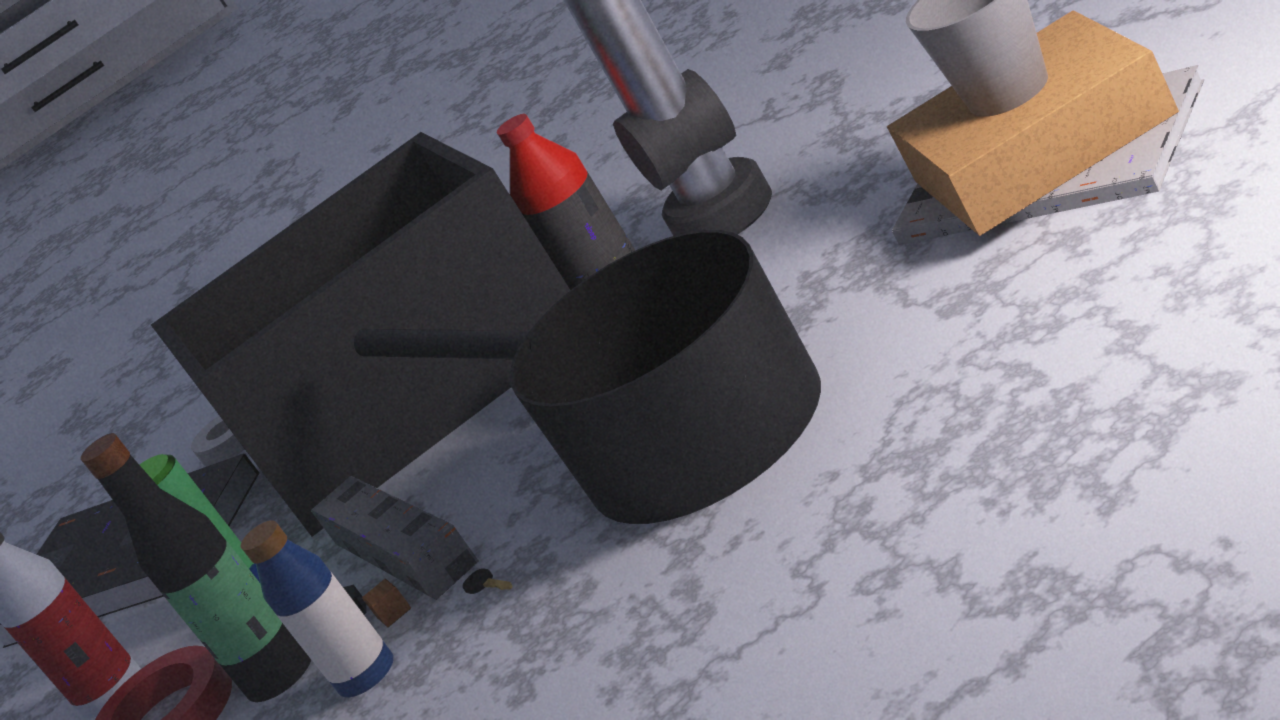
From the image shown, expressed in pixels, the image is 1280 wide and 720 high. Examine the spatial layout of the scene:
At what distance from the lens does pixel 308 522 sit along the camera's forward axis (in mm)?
1684

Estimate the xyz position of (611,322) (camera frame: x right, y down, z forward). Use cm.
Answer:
(-2.2, -2.9, 154.9)

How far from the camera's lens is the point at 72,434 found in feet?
7.170

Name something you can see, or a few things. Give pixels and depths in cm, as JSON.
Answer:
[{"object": "box", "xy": [395, 536], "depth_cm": 152.5}, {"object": "bottle", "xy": [561, 203], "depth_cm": 171.4}]

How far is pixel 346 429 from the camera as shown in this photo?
1.677 m

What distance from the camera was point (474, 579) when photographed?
1487mm

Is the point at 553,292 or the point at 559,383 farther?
the point at 553,292

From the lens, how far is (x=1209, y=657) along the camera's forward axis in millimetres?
1046

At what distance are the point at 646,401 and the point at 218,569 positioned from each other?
348 mm

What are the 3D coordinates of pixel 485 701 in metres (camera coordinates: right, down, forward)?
(-0.104, 0.230, 1.356)

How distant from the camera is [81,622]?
5.248ft

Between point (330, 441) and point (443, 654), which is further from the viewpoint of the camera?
point (330, 441)

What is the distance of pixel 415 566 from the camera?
1.484 m

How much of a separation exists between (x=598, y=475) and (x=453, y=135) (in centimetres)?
100.6

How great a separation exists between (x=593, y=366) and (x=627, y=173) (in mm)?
476

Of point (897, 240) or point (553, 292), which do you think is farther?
point (553, 292)

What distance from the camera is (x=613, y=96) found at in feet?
7.158

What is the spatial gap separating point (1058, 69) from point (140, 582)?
88.2 centimetres
